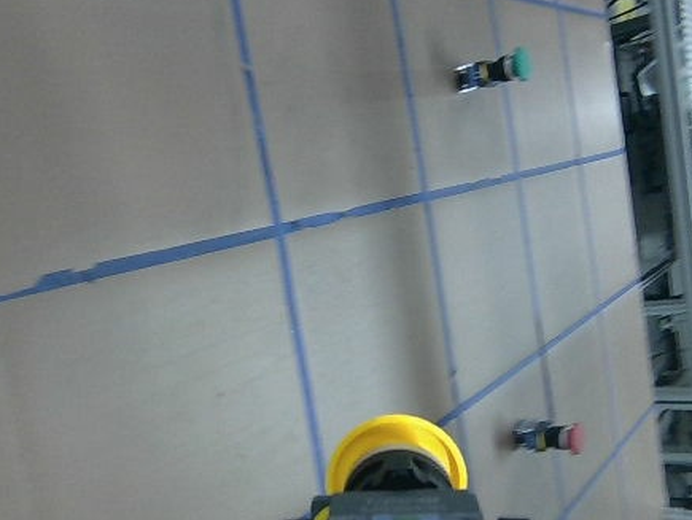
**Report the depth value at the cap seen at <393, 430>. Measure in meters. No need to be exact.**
Roughly 0.19m.

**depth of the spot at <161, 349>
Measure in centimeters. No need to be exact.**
Roughly 51cm.

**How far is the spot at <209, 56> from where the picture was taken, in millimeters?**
Roughly 574mm.

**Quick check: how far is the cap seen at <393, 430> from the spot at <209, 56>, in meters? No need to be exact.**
Roughly 0.45m.

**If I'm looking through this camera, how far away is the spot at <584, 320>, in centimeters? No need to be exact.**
Roughly 114cm.

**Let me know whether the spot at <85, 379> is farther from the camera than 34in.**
No.

